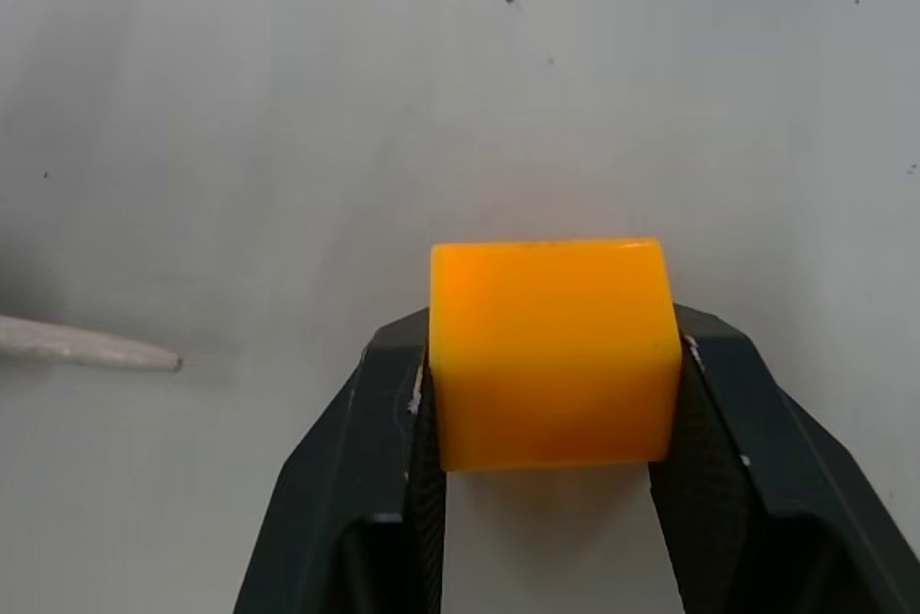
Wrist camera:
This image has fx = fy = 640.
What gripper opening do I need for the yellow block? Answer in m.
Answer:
0.030
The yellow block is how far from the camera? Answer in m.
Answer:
0.073
